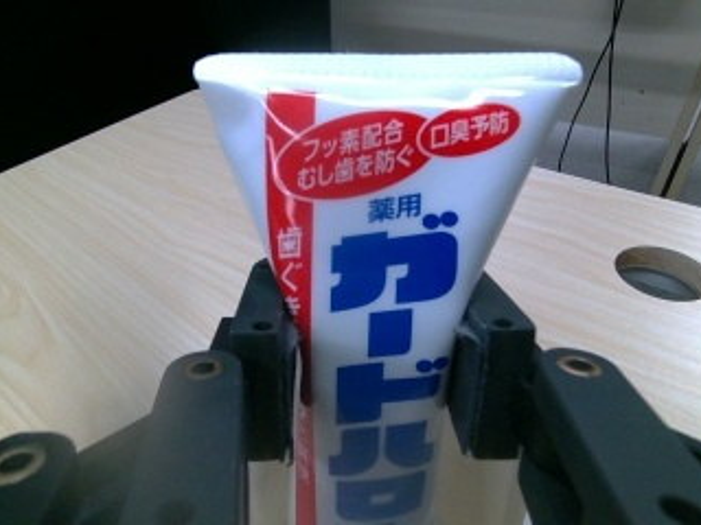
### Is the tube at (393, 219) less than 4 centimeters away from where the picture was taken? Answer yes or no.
no

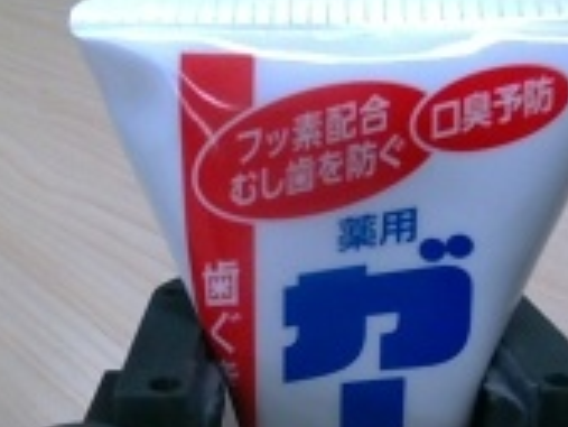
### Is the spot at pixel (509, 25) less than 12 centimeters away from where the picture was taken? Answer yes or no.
yes

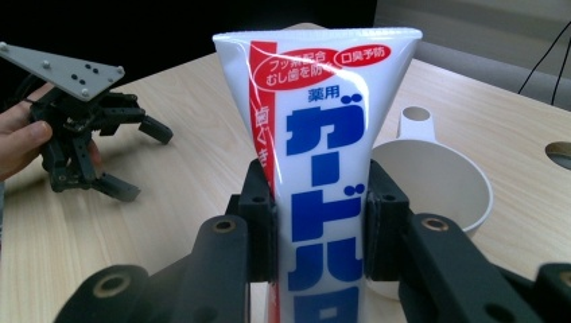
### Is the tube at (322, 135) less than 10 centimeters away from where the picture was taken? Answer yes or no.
yes

